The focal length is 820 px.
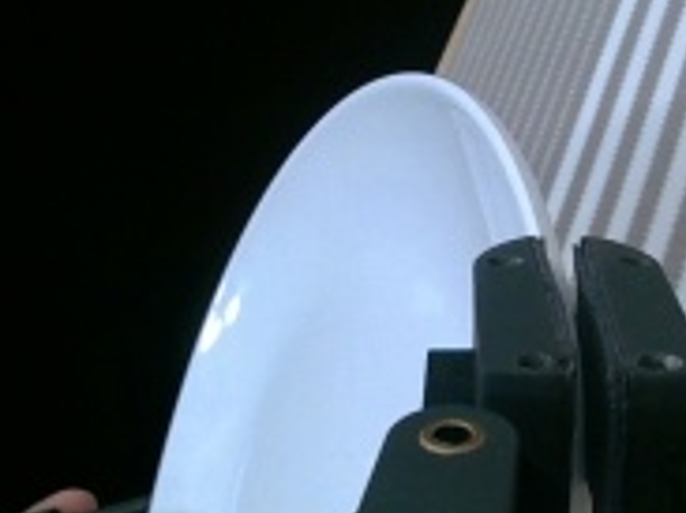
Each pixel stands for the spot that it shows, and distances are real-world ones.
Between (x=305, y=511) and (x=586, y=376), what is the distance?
13.9 cm

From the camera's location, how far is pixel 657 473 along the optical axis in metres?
0.072

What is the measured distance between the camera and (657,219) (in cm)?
29.2

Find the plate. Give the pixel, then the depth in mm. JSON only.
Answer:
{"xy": [335, 293], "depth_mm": 221}

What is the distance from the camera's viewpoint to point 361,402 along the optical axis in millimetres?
203

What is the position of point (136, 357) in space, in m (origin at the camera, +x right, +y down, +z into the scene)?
(-0.249, 0.126, 1.075)

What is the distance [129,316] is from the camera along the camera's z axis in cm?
106.5

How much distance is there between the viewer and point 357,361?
8.18 inches

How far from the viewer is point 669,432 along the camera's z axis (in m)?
0.072

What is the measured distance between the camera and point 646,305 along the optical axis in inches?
3.30

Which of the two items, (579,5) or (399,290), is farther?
(579,5)

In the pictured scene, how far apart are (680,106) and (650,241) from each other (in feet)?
0.199

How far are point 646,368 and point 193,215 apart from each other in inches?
39.47

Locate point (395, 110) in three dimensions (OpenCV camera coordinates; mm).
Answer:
(12, -33, 185)

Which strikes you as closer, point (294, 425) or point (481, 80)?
point (294, 425)

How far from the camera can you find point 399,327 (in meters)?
0.194

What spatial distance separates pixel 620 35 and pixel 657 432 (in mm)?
333

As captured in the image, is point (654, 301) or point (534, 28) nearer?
point (654, 301)
